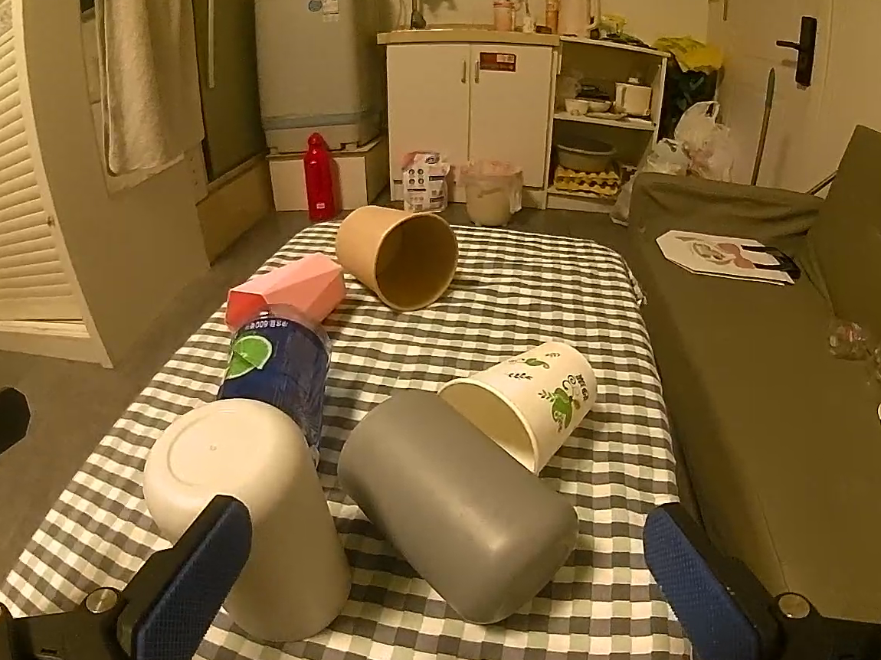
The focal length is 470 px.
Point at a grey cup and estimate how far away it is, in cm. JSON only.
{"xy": [458, 510], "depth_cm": 18.6}
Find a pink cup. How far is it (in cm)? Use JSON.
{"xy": [288, 292], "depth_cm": 33.9}
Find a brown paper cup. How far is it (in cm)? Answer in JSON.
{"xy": [399, 257], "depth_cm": 46.0}
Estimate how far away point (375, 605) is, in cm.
20.8
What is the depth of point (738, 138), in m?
1.545
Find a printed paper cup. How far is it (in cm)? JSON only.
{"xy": [527, 399], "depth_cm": 23.2}
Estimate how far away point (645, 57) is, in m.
1.696
